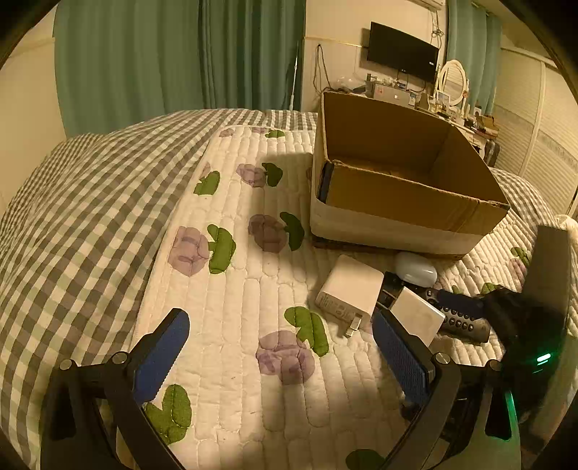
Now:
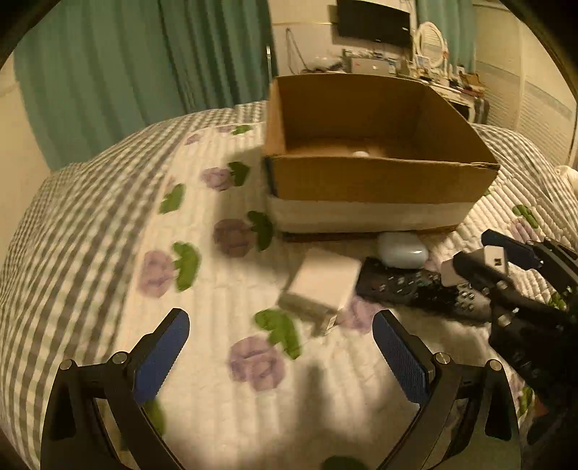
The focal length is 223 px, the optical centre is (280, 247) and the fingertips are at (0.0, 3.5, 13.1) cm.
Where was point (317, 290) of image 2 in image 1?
[346, 293]
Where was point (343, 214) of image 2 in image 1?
[373, 228]
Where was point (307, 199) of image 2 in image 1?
[348, 208]
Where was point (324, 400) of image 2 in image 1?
[347, 397]
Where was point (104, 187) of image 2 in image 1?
[137, 158]
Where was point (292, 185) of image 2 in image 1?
[340, 193]
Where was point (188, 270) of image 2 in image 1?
[221, 255]
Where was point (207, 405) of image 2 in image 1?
[232, 398]
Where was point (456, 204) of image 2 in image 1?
[468, 235]
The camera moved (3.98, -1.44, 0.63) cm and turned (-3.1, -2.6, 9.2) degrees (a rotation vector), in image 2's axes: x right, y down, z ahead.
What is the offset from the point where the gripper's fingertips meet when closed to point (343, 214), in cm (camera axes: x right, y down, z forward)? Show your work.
Match in image 1: (373, 228)
Lens distortion: too large to triangulate
Depth ≈ 18.2 cm
Right of the camera ≈ 5.3 cm
Down from the camera ≈ -2.8 cm
Offset = (right, down, depth) − fingertips = (5.3, -2.8, 18.2) − (0.0, 3.5, 13.1) = (5.3, -6.3, 5.1) cm
If I closed now, would that point be between the fingertips? no
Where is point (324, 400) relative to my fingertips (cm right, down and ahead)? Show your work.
Match in image 1: (347, 397)
Lens distortion: too large to triangulate
Depth ≈ 12.5 cm
Right of the camera ≈ 3.1 cm
Down from the camera ≈ 10.5 cm
Offset = (right, down, depth) − fingertips = (3.1, 10.5, 12.5) − (0.0, 3.5, 13.1) = (3.1, 7.0, -0.6) cm
If I closed now, would that point be between the fingertips? no
